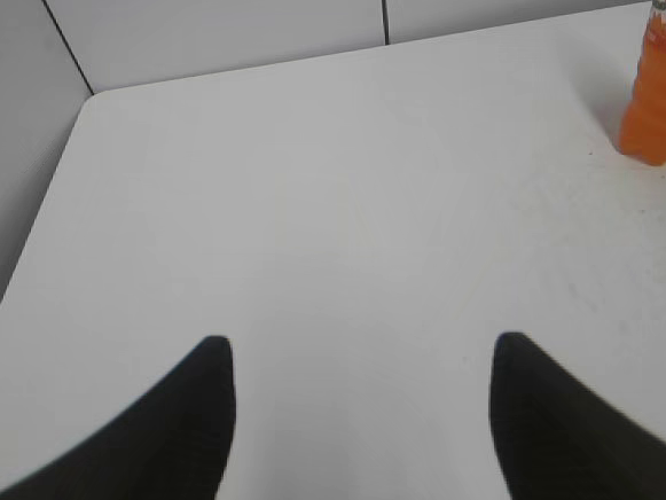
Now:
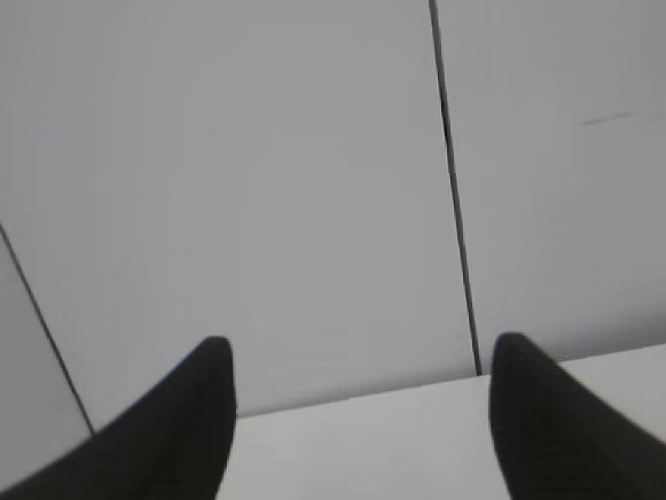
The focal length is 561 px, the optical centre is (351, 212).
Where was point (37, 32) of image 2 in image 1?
out of view
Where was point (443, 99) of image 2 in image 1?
out of view
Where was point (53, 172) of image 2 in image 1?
out of view
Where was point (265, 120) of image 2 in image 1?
out of view
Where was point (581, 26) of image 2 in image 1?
out of view
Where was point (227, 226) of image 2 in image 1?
out of view
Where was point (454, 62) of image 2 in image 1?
out of view
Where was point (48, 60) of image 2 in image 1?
out of view
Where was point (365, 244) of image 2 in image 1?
out of view
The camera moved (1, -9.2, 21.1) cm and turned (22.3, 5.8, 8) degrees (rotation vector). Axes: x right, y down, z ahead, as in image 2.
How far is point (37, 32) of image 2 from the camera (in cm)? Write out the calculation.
Same point in image 1: out of view, so can't triangulate
Estimated depth ≈ 42.4 cm
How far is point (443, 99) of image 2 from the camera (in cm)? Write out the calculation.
Same point in image 1: out of view, so can't triangulate
Estimated depth ≈ 43.3 cm
